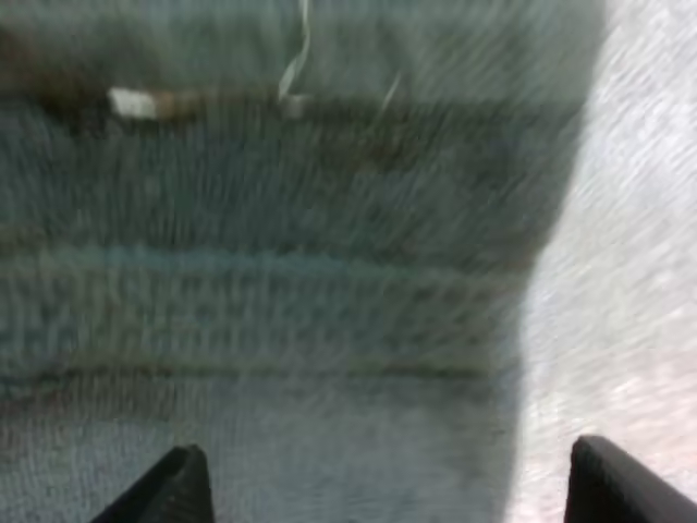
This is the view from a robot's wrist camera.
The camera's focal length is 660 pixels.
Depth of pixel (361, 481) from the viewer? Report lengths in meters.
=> The camera is 0.160m from pixel (361, 481).
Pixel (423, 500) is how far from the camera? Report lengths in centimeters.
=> That's 16.9cm.
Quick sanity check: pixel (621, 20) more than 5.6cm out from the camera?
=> yes
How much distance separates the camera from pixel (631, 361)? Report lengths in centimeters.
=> Somewhere near 18.7cm.
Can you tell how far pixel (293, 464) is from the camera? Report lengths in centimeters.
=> Looks like 15.3cm.
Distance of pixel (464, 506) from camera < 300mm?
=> yes
